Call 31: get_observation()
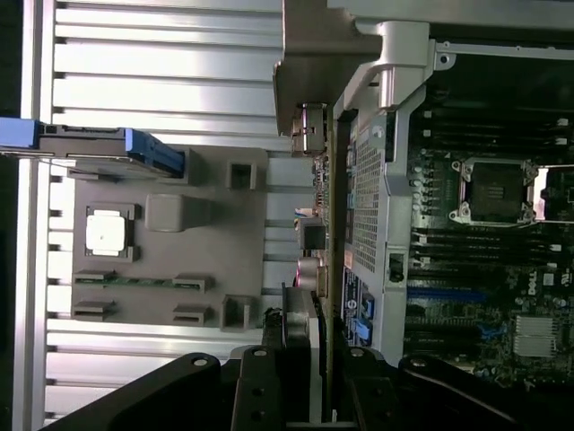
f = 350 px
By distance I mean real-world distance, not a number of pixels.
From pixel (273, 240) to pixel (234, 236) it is 4.5cm.
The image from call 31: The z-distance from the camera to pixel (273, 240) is 40.9cm.
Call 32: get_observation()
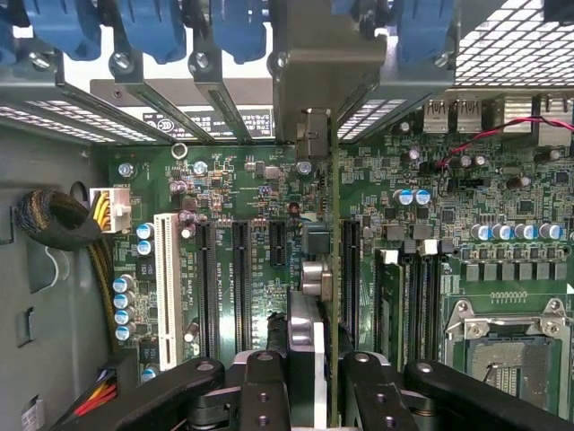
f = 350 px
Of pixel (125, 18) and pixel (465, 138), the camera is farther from pixel (465, 138).
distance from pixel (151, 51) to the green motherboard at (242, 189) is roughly 12.0cm
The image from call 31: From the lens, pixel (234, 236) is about 40.3cm away.
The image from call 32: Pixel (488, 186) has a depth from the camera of 20.1cm.
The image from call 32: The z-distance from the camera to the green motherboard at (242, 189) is 19.9cm.
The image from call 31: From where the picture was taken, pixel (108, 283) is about 37.7cm away.
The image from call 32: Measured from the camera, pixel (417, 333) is 20.5cm away.
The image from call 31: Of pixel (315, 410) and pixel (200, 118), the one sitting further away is pixel (200, 118).
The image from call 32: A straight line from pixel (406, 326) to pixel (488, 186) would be 9.3cm long.
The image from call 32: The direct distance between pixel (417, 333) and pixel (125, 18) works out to 20.3cm.
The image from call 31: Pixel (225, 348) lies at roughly 41.1cm from the camera.
